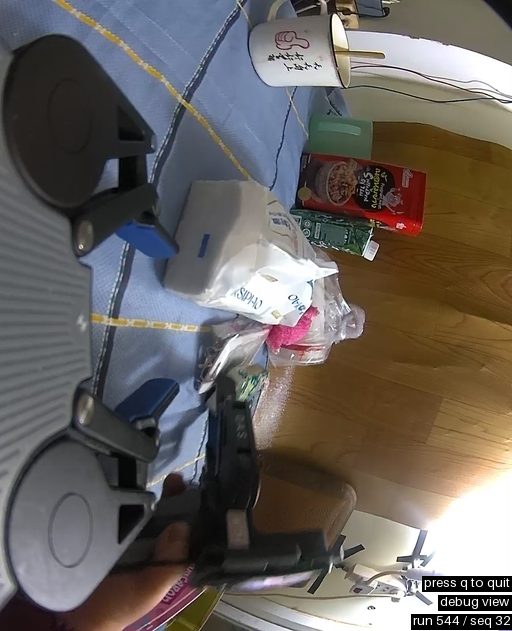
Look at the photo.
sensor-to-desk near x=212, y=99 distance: 17.9 centimetres
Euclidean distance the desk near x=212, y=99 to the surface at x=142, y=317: 17.6 centimetres
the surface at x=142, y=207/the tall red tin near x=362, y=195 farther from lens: The tall red tin near x=362, y=195
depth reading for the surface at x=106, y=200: 6.7 centimetres
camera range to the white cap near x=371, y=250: 37.2 centimetres
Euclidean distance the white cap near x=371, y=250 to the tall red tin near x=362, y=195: 7.9 centimetres
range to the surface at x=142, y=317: 18.9 centimetres
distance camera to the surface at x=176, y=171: 17.6 centimetres
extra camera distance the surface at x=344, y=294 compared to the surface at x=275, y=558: 35.8 centimetres
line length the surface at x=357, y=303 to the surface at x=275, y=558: 42.6 centimetres
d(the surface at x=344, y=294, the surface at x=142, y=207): 45.1 centimetres
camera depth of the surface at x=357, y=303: 47.6 centimetres
